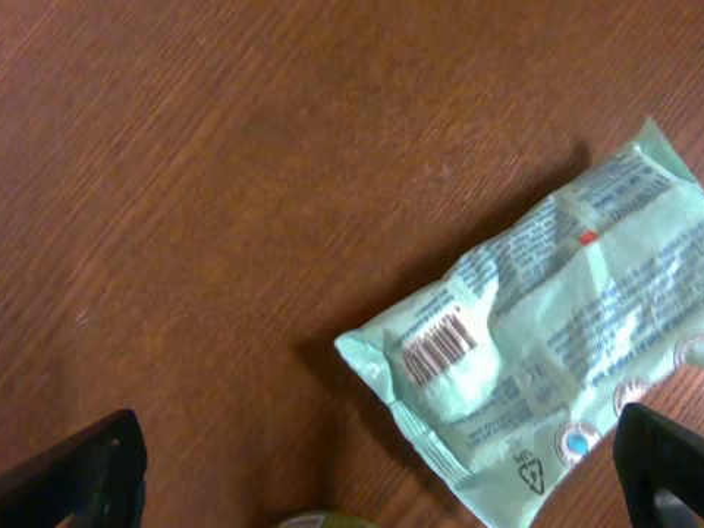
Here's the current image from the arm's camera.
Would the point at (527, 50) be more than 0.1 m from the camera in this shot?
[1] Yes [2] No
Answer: [1] Yes
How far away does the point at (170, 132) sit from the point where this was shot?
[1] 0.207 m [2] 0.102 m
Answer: [1] 0.207 m
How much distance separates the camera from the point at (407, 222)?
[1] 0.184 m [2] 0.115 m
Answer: [1] 0.184 m
